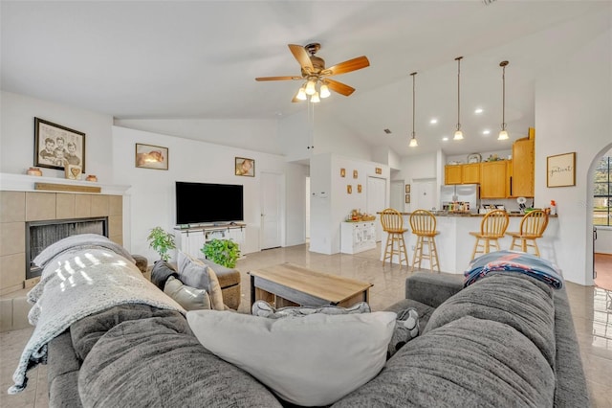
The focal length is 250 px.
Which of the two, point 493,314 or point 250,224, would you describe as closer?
point 493,314

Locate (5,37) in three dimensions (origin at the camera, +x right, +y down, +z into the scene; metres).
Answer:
(-2.41, -1.33, 2.01)

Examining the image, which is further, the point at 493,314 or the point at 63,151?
the point at 63,151

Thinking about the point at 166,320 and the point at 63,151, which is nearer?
the point at 166,320

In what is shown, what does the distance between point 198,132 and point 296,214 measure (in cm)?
322

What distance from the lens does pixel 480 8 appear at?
269 cm

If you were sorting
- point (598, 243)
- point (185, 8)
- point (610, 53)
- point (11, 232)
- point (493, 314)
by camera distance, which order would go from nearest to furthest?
point (493, 314)
point (185, 8)
point (11, 232)
point (610, 53)
point (598, 243)

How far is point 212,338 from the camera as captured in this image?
0.67 meters

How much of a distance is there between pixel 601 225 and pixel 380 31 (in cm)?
682

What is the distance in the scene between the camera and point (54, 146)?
336 centimetres

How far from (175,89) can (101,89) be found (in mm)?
830

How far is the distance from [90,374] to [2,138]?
13.1 ft

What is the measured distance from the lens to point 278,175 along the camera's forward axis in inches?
264

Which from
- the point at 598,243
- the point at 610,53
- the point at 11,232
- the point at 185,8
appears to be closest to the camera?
the point at 185,8

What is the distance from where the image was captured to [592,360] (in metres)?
1.93

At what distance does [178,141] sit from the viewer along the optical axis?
4.94 m

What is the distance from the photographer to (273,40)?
269 centimetres

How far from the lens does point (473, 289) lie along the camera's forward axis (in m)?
1.09

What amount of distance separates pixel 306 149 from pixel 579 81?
478cm

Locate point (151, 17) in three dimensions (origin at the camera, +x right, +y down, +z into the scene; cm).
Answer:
(-125, -151, 203)

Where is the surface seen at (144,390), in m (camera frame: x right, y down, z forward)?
(-0.33, 0.38, 0.51)

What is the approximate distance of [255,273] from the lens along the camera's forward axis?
260 centimetres

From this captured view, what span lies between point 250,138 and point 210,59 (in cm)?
342
